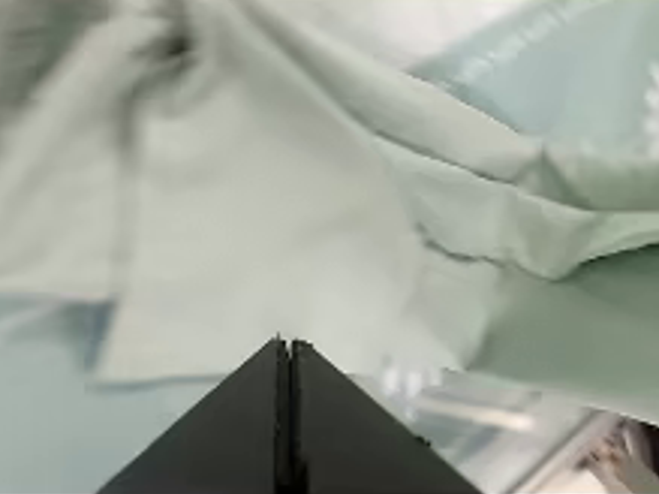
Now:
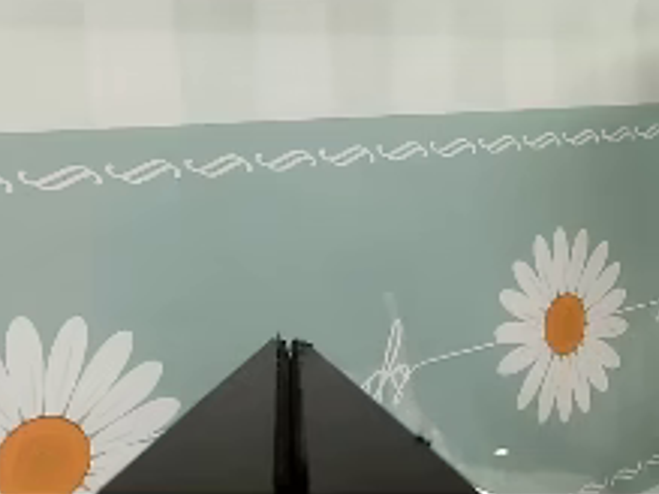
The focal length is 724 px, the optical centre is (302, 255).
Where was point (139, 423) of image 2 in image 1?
out of view
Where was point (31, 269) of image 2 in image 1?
out of view
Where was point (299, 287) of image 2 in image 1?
[127, 404]
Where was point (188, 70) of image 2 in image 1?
out of view
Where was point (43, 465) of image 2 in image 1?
out of view
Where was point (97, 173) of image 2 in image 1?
out of view
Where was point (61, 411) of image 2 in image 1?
out of view
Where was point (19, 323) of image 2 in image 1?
out of view
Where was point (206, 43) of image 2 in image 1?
out of view
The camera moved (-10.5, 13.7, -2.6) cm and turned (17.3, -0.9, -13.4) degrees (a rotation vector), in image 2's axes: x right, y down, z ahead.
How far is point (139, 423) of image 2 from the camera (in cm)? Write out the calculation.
Same point in image 1: out of view, so can't triangulate
Estimated depth ≈ 30.7 cm
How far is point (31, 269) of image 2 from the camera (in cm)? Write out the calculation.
Same point in image 1: out of view, so can't triangulate
Estimated depth ≈ 28.1 cm
